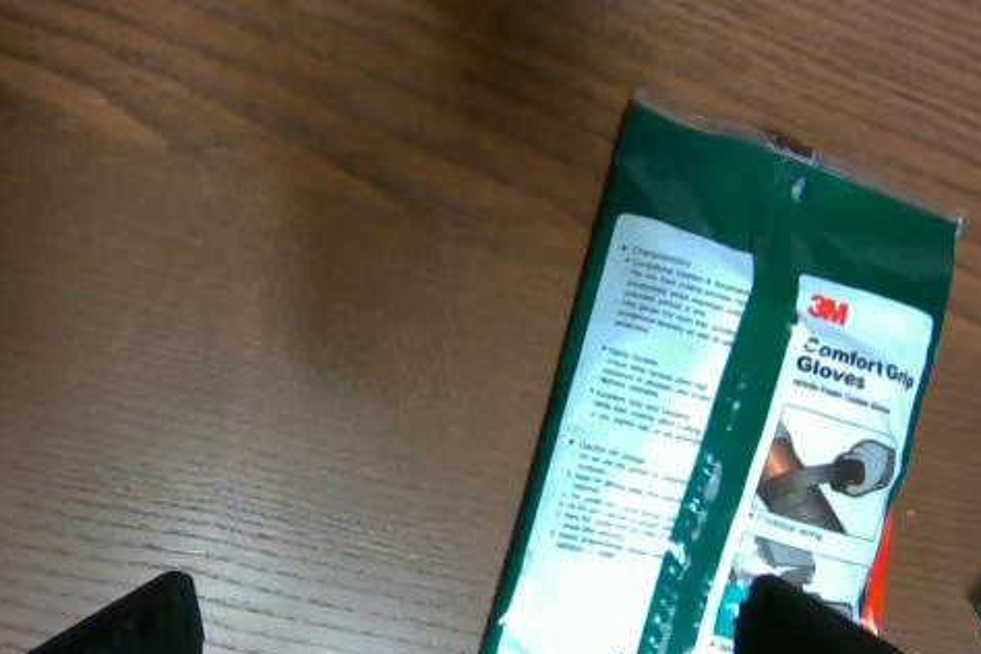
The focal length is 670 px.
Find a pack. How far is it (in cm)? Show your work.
Location: (760, 301)
Edges: (546, 420), (887, 512)
Span in the image = sqrt((887 - 546)**2 + (512 - 420)**2) = 353 px
Physical span ~ 13.1 cm
Depth = focal length * physical span / span in the image = 670 * 13.1 / 353 = 24.9 cm
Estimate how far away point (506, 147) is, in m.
0.23
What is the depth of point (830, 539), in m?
0.24
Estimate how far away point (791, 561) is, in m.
0.24
